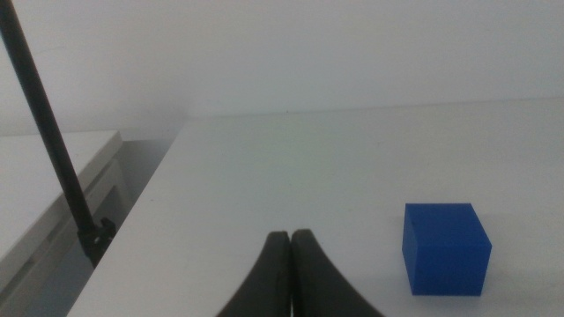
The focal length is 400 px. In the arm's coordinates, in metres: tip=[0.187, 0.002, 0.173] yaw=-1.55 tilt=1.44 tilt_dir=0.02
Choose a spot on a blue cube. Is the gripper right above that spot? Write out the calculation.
Blue cube: pixel (445, 249)
Spot straight below the gripper: below the picture
Error right in the picture ≈ 0.105 m
Error up in the picture ≈ 0.126 m
Picture right, in the arm's axes = (cos(yaw), sin(yaw)) = (cos(-1.55), sin(-1.55)) = (0.021, -1.000)
Picture up, in the arm's axes = (-sin(yaw), cos(yaw)) = (1.000, 0.021)
Move = error right * picture right + error up * picture up = 0.105 * (0.021, -1.000) + 0.126 * (1.000, 0.021) = (0.128, -0.102) m
Goal = tip + move = (0.187, 0.002) + (0.128, -0.102) = (0.315, -0.100) m
Length of the move = sqrt(0.128^2 + (-0.102)^2) = 0.164 m
Lined up (within 0.02 m)? 0.164 >= 0.02, so no
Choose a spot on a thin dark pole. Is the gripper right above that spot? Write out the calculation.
Thin dark pole: pixel (48, 132)
Spot straight below the gripper: below the picture
Error right in the picture ≈ -0.241 m
Error up in the picture ≈ 0.280 m
Picture right, in the arm's axes = (cos(yaw), sin(yaw)) = (cos(-1.55), sin(-1.55)) = (0.021, -1.000)
Picture up, in the arm's axes = (-sin(yaw), cos(yaw)) = (1.000, 0.021)
Move = error right * picture right + error up * picture up = -0.241 * (0.021, -1.000) + 0.280 * (1.000, 0.021) = (0.275, 0.247) m
Goal = tip + move = (0.187, 0.002) + (0.275, 0.247) = (0.462, 0.249) m
Length of the move = sqrt(0.275^2 + 0.247^2) = 0.370 m
Lined up (within 0.02 m)? 0.370 >= 0.02, so no
